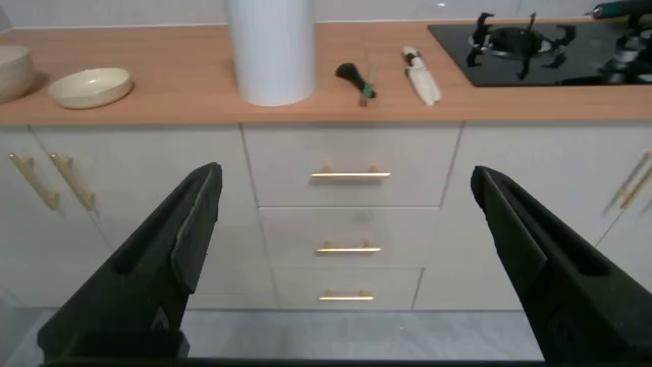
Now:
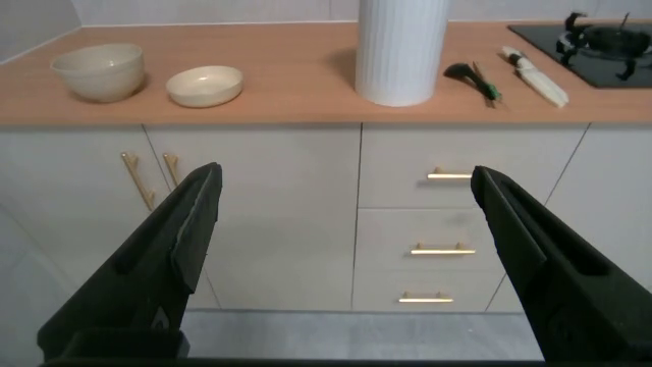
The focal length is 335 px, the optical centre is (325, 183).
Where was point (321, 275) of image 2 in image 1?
[240, 274]
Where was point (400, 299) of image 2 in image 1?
[321, 297]
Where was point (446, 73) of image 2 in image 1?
[337, 73]
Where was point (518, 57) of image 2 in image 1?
[413, 56]
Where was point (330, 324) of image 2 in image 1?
[263, 323]
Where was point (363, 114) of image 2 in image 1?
[233, 114]
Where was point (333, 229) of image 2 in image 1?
[239, 228]
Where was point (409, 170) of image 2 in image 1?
[296, 169]
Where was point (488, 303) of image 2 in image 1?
[412, 300]
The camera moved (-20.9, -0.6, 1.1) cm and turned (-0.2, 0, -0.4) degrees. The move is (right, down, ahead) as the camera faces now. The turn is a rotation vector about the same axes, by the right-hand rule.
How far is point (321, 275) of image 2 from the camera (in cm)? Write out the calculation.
Match in image 1: (240, 274)
Lens distortion: small
With the camera's turn undone = (240, 274) rotated by (0.2, 0, 0.4) degrees = (239, 272)
Shift in x = 239 - 321 = -82 px
Pixels from centre = 239 - 325 = -86 px
Depth = (focal length · move right - pixels from centre · move ahead) / shift = (335 · (-20.9) - (-86) · 1.1) / (-82) = (-7001.5 - (-94.6)) / (-82) = -6906.9 / (-82) = 84.2 cm
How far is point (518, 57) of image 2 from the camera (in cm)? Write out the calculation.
Match in image 1: (413, 56)
Lens distortion: small
With the camera's turn undone = (413, 56) rotated by (0.2, 0, 0.4) degrees = (414, 55)
Shift in x = 414 - 518 = -104 px
Pixels from centre = 414 - 325 = 89 px
Depth = (focal length · move right - pixels from centre · move ahead) / shift = (335 · (-20.9) - 89 · 1.1) / (-104) = (-7001.5 - 97.9) / (-104) = -7099.4 / (-104) = 68.3 cm
